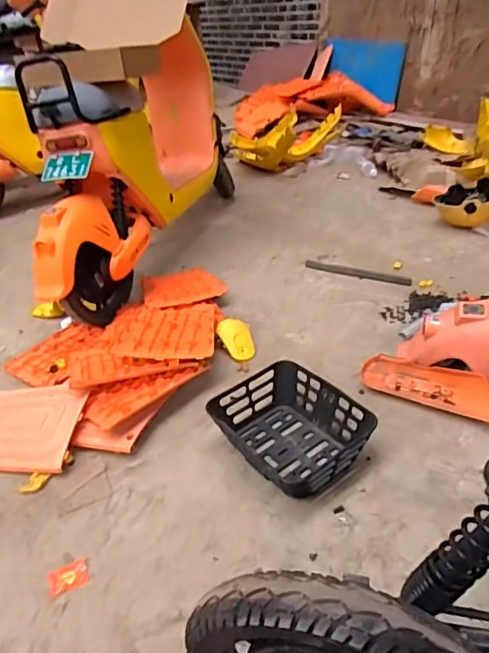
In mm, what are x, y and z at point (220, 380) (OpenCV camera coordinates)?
(-69, 153, 1452)

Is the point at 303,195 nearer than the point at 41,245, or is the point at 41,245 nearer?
the point at 41,245

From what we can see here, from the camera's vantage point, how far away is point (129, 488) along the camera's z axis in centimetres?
115.1

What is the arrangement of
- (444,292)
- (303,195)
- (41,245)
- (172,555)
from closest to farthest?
(172,555), (41,245), (444,292), (303,195)

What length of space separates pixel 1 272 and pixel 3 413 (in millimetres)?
948

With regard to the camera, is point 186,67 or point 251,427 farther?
point 186,67

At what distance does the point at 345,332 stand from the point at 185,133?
4.296 ft

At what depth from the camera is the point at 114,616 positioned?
909mm

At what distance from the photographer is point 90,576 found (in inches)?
38.48

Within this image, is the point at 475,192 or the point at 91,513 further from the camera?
the point at 475,192

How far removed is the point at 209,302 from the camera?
1.699m

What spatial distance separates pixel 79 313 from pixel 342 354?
2.653 feet

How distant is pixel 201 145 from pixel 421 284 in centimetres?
123.2

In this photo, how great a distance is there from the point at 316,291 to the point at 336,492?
2.772ft

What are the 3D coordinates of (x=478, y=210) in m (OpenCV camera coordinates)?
(0.908, -0.449, 1.981)

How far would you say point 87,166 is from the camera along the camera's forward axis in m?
1.518

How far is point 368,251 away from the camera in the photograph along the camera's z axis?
202.6 centimetres

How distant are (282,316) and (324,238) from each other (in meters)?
0.662

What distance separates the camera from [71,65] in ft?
4.671

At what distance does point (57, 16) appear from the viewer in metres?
1.751

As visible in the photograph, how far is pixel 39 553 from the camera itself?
3.431 ft

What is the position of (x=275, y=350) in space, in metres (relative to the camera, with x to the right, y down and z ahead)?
(0.091, 0.071, 1.506)

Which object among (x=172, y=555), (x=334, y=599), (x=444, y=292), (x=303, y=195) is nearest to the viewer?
(x=334, y=599)
